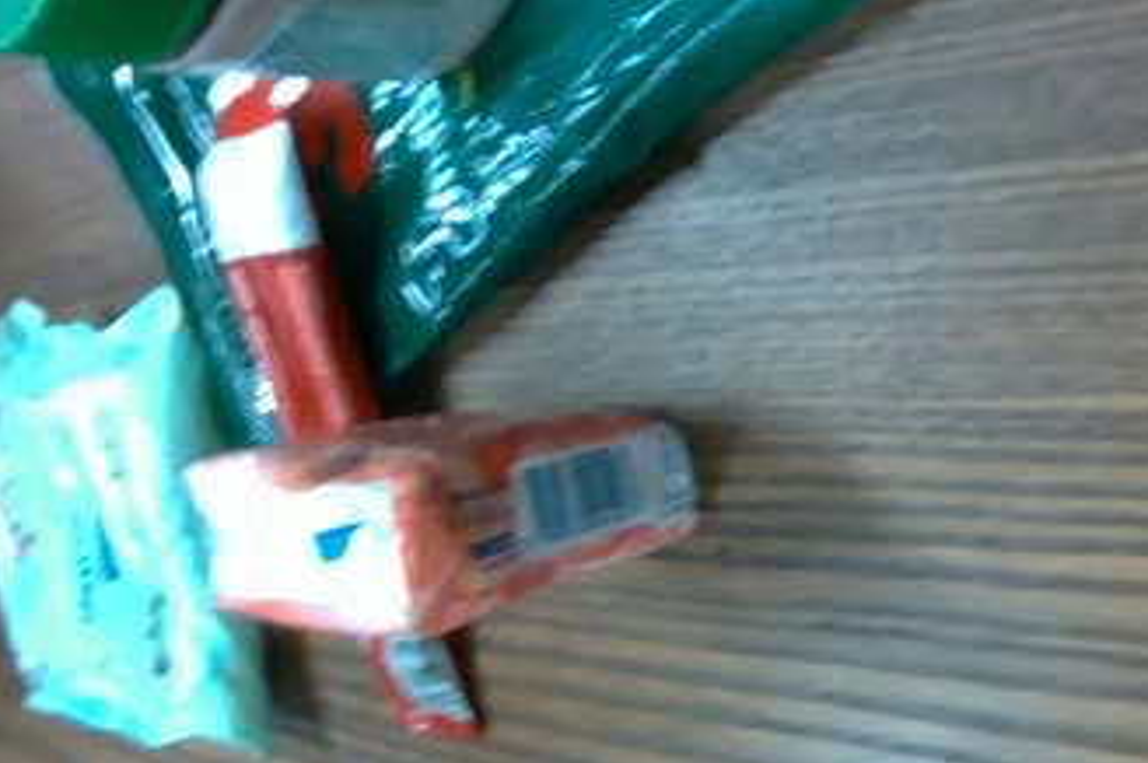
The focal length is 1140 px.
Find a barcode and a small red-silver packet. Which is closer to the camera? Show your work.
Barcode: pixel (575, 495), depth ≈ 19.2 cm
Small red-silver packet: pixel (390, 530), depth ≈ 16.7 cm
Depths: 16.7 < 19.2
Closer to the camera: small red-silver packet
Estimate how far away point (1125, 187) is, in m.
0.164
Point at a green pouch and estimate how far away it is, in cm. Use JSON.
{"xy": [656, 19], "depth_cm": 18.6}
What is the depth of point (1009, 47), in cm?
16.8
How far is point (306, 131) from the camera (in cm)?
23.7
